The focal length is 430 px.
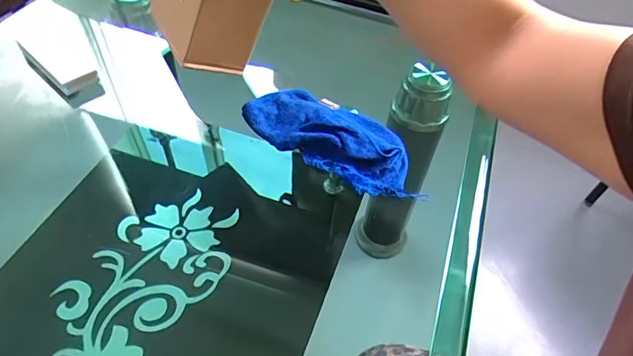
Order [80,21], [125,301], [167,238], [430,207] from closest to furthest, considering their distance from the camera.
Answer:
[125,301], [167,238], [430,207], [80,21]

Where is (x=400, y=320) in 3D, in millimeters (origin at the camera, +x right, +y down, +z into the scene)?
(164, 278, 830)

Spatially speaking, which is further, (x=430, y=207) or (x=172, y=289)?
(x=430, y=207)

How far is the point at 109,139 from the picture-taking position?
2575 millimetres

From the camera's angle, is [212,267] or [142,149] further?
[142,149]

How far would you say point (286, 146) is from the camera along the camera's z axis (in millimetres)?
489

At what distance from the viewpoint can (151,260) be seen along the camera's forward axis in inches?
22.84

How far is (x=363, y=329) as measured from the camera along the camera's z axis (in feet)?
2.771

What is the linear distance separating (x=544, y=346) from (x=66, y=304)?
80.5 cm

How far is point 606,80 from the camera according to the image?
10.18 inches

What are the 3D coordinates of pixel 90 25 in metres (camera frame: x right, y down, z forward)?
(-1.159, -0.783, 2.300)

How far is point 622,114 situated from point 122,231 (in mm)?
580

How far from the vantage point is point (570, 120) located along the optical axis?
0.901 ft

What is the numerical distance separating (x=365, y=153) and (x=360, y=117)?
2.40 inches

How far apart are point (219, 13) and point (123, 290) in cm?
35.9

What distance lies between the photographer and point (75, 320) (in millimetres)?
526

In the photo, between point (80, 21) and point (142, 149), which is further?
point (142, 149)

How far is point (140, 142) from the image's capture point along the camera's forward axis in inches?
102.14

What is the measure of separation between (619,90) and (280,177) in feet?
2.737

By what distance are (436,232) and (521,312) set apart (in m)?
0.293

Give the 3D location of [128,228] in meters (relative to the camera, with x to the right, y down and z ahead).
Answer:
(-0.261, 0.070, 0.606)

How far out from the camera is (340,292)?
2.854ft

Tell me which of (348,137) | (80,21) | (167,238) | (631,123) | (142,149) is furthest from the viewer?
(142,149)
